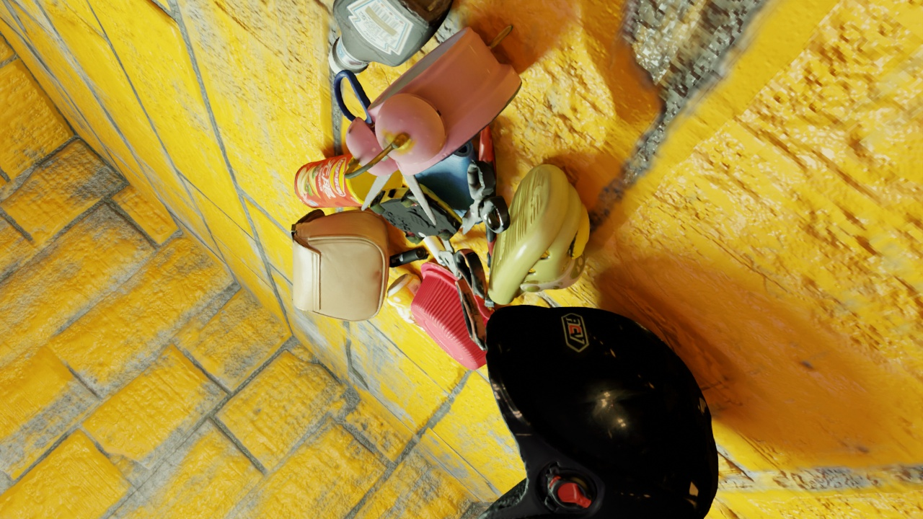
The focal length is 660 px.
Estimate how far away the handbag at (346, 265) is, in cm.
101.4
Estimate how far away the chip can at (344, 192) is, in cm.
87.0
